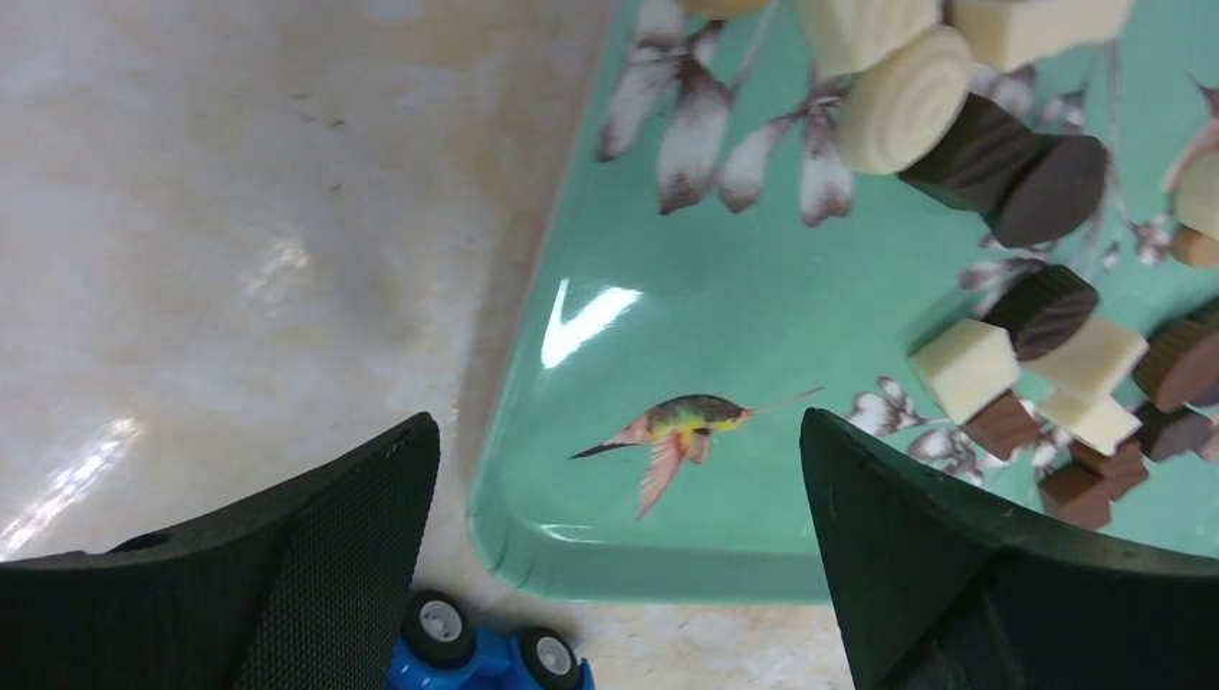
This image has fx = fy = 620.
**Question:** The cream cube at (966,367) — how wide is it in reality? In centimeters, please. A rough figure will do.
**Answer:** 3

**Question:** Checking: how far is the blue toy car from my camera right now? In centimeters, please. A rough figure will do.
**Answer:** 19

**Question:** Estimate, in the real 3D scene, the distance from the cream cube at (966,367) to the blue toy car at (450,654). In centimeters, please. A rough figure will do.
**Answer:** 19

